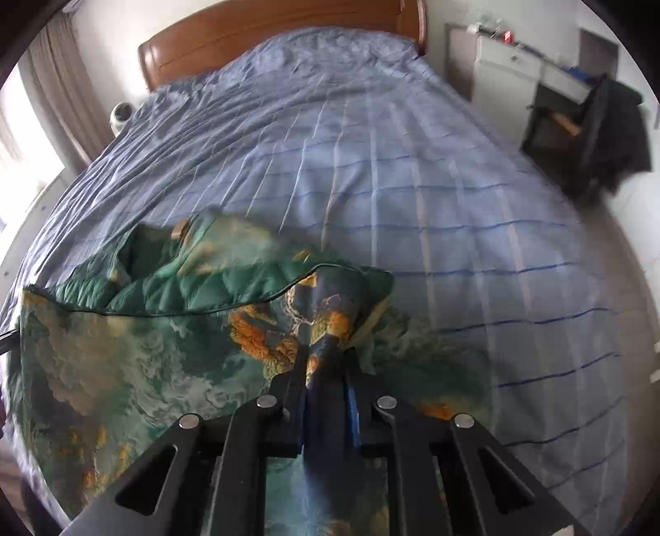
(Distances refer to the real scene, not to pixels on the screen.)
The spot at 293,391 and the spot at 138,184: distance? 511 millimeters
The spot at 312,464 and the spot at 156,293: distance? 177 millimeters
The spot at 384,239 and the spot at 476,349: distance? 120 millimeters
Give me the depth of the spot at 138,184. 369 millimeters
What's the depth of the spot at 156,293 in this frame? 174 millimeters
Tell me the distance between the camera and the spot at 476,349. 152 millimeters
Does the spot at 384,239 appear deeper in the image than the spot at 293,391? Yes or no? Yes
Give me the depth of the spot at 178,91. 868 millimeters
